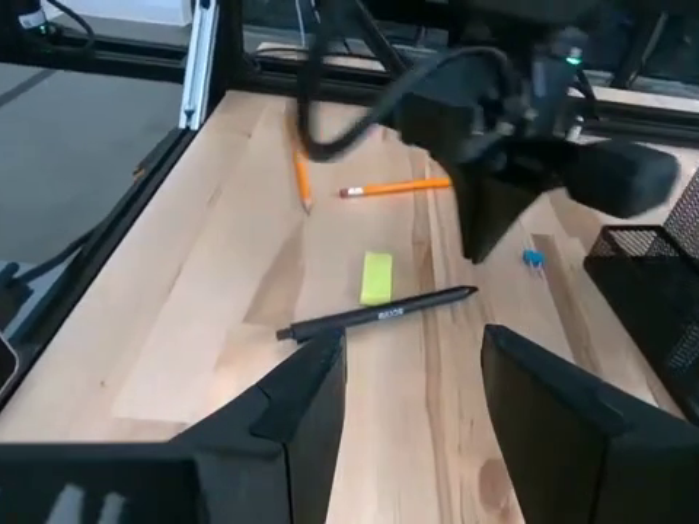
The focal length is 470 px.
Approach-axis distance from fingertips to the orange pencil at (433, 182), please. Report lengths in cm. Digits only.
34.2
Give the along-axis distance from the fingertip plane to the black pen. Report lengths in cm. Digits only.
17.4
Horizontal alignment with the orange pencil at (433, 182) requires moving which way, left or right?
right
What's the approach distance from the fingertips to the yellow-green eraser? Report lengths in cm. Digits only.
23.0
